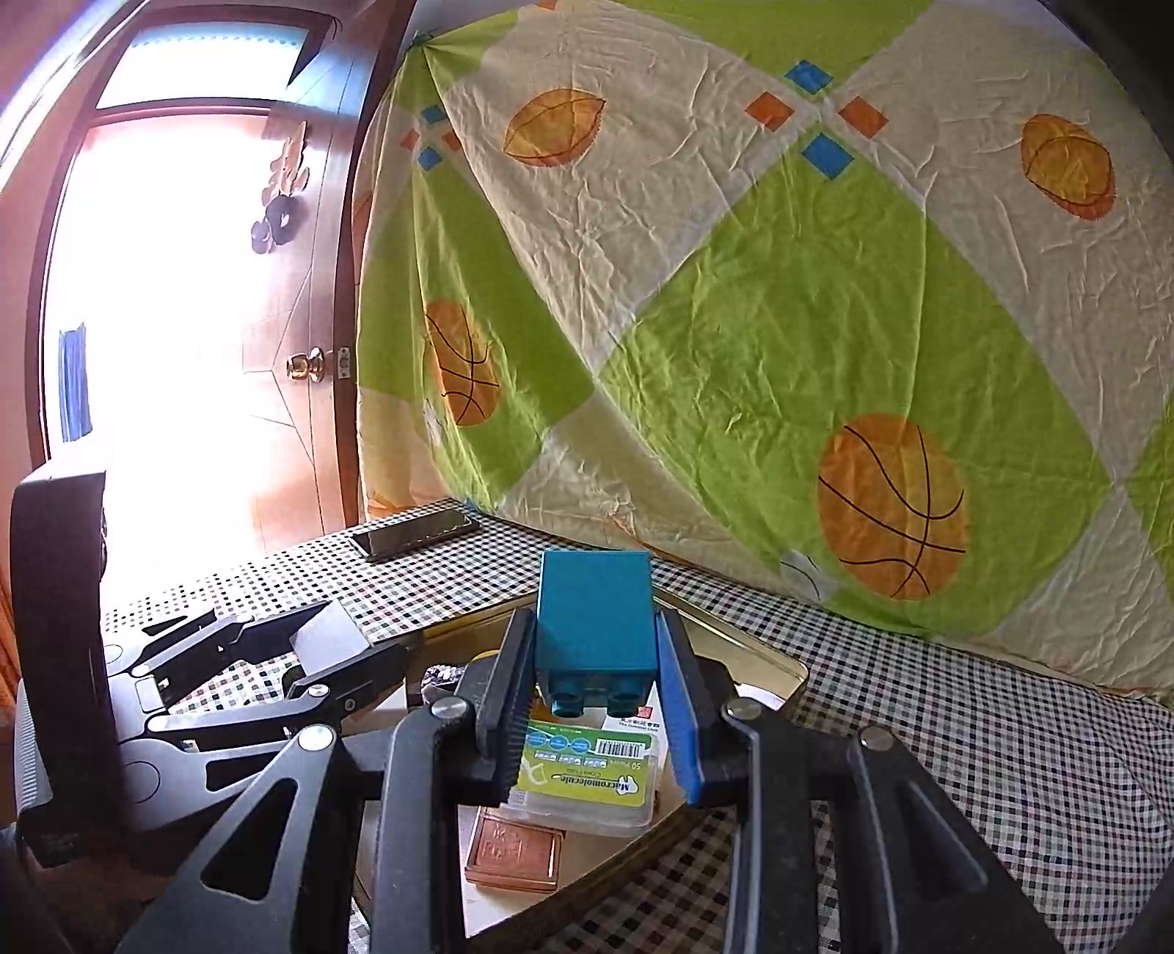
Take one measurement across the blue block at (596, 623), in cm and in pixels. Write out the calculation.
Real span ≈ 4.4 cm
Edge pixels: (596, 550), (596, 707)
Apparent span = 707 - 550 = 157 px
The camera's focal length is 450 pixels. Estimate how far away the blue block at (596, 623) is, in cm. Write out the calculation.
Distance = focal length * real span / apparent span = 450 * 4.4 / 157 = 12.6 cm
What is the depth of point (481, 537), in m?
0.544
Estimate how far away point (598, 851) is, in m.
0.163
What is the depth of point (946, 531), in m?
0.298
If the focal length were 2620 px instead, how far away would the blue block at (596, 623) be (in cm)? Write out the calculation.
Distance = focal length * real span / apparent span = 2620 * 4.4 / 157 = 73.4 cm
